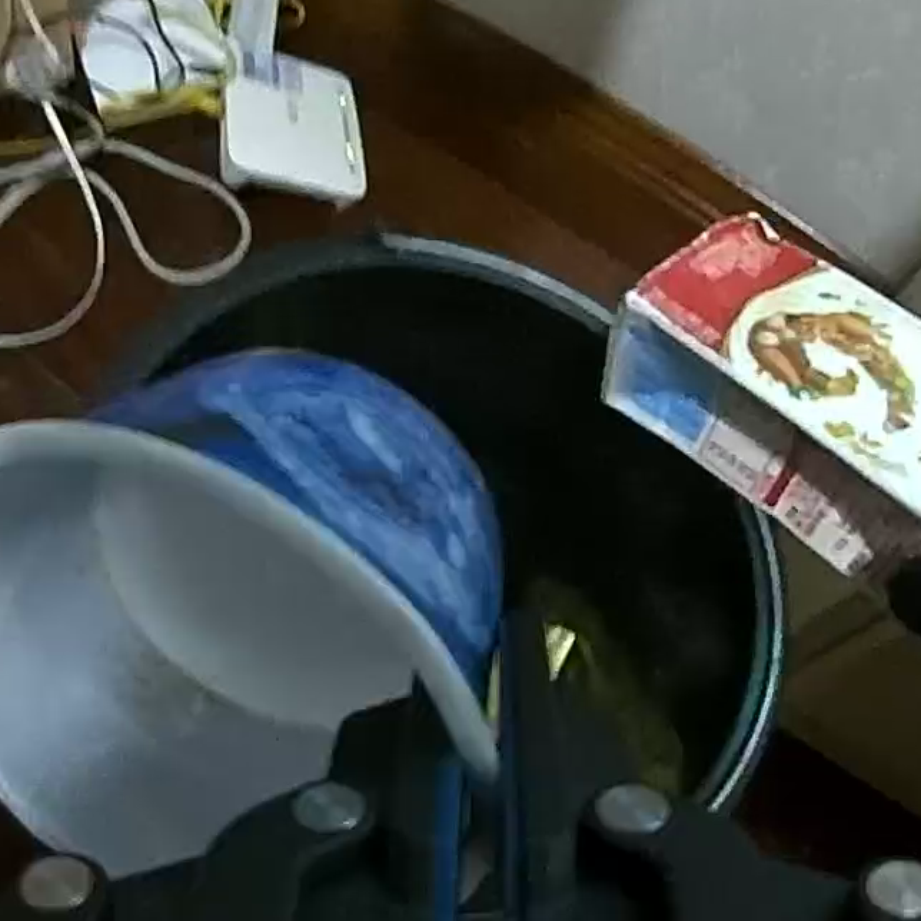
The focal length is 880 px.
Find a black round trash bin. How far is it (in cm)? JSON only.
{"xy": [611, 521], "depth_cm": 38.7}
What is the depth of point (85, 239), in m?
0.575
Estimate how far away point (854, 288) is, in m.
0.192
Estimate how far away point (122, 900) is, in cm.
6.9
